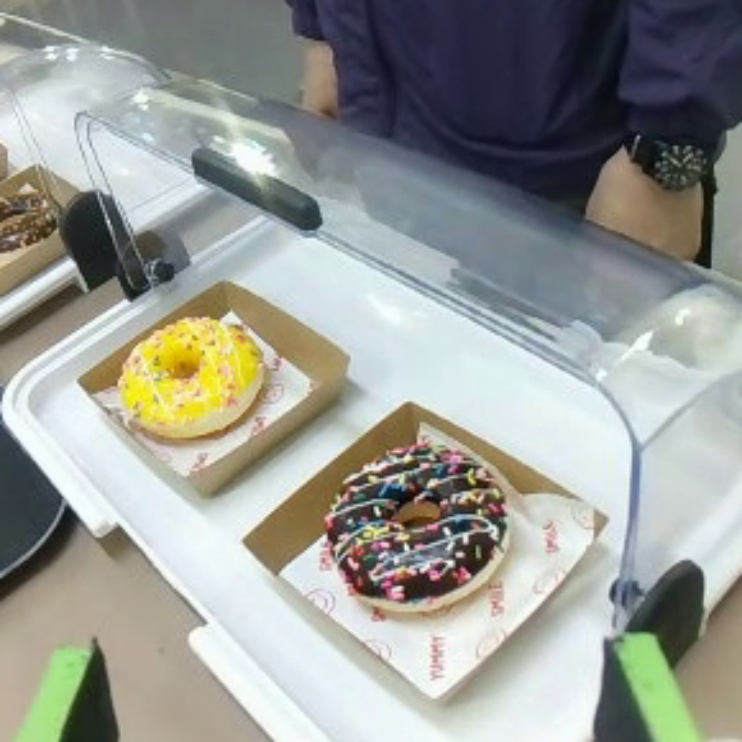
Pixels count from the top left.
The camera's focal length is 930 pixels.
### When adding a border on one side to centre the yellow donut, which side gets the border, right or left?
left

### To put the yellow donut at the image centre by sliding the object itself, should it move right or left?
right

